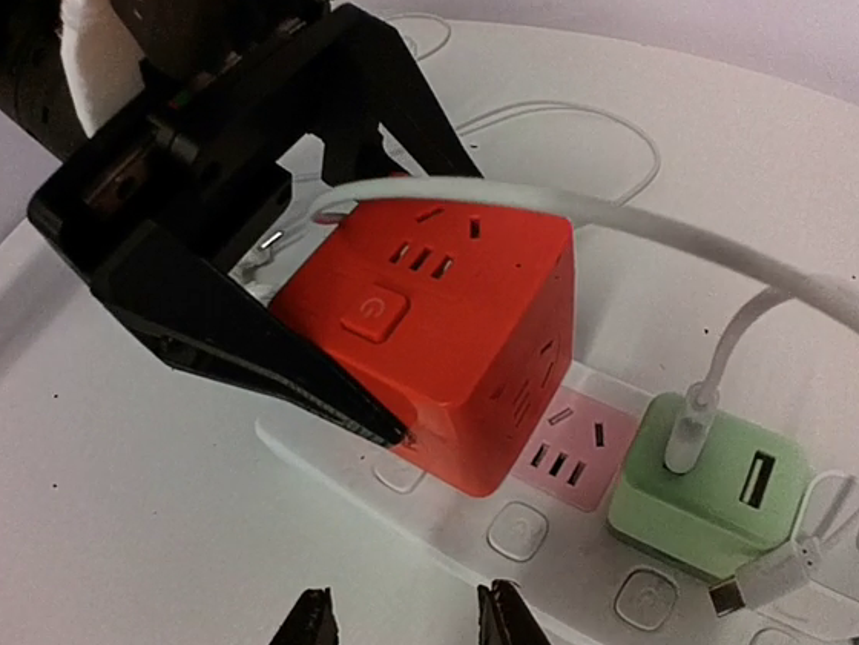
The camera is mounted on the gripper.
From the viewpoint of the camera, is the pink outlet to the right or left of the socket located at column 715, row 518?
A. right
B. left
B
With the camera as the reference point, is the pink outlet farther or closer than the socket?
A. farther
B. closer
A
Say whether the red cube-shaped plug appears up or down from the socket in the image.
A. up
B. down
A
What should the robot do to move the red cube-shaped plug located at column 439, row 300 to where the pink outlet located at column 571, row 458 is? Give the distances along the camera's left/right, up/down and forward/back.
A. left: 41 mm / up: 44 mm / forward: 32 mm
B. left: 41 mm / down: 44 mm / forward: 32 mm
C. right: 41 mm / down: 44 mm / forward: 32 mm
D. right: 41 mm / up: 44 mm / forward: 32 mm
C
